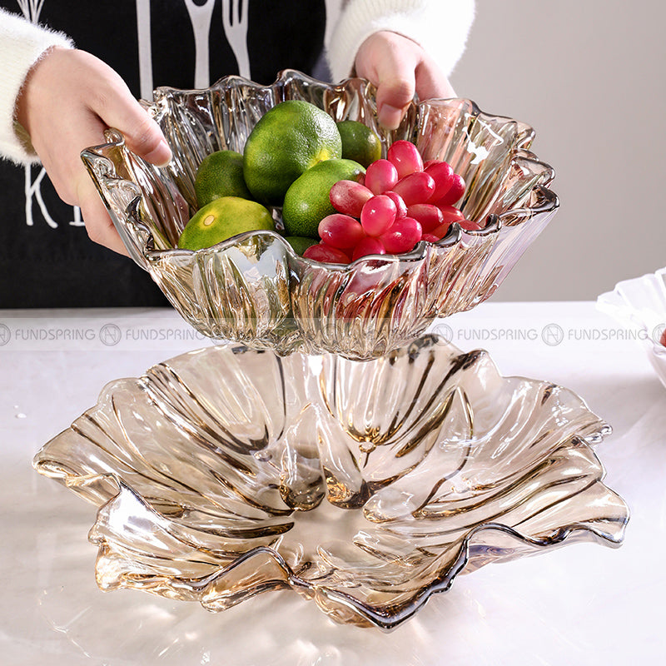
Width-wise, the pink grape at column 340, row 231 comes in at 17 millimetres.
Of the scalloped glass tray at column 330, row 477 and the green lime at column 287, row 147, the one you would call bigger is the scalloped glass tray.
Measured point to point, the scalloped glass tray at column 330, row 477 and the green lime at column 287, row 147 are 193 millimetres apart.
